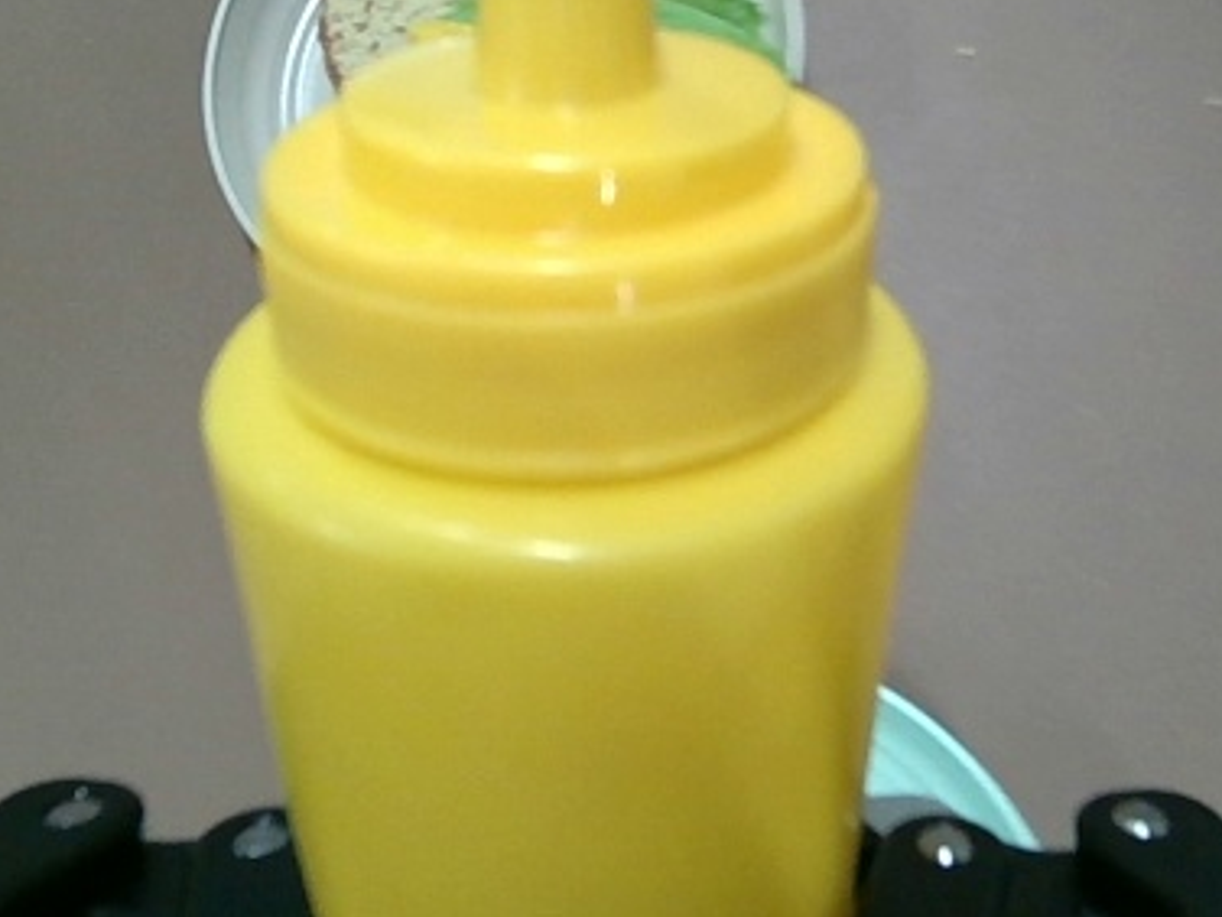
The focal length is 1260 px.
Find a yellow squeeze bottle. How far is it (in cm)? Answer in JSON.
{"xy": [570, 395], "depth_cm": 7.5}
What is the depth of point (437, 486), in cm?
7.7
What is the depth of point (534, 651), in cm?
7.7
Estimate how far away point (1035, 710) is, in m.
0.36
